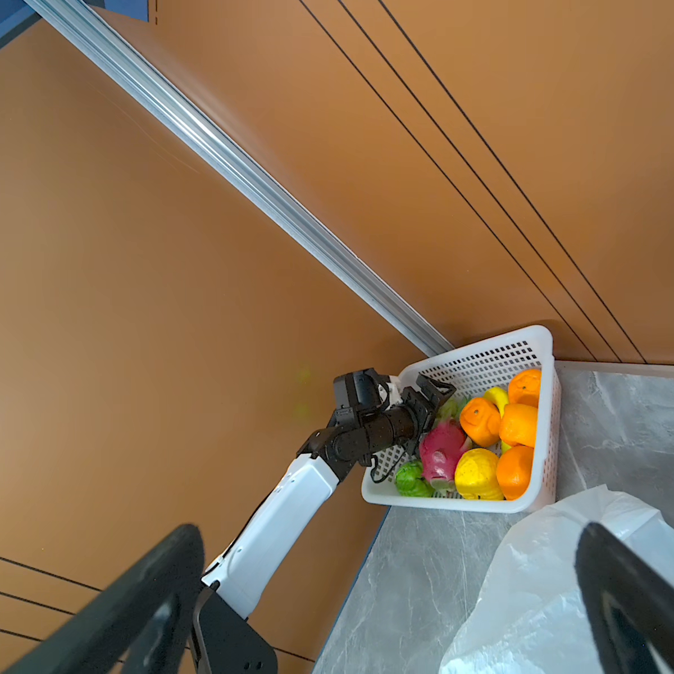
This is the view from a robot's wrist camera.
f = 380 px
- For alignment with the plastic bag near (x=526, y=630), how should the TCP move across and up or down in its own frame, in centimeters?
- 8.7 cm to the right, 17.4 cm down
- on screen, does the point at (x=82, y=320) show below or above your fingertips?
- Above
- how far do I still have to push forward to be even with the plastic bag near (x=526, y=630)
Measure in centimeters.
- Approx. 6.7 cm
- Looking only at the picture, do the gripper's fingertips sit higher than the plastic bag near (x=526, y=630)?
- Yes
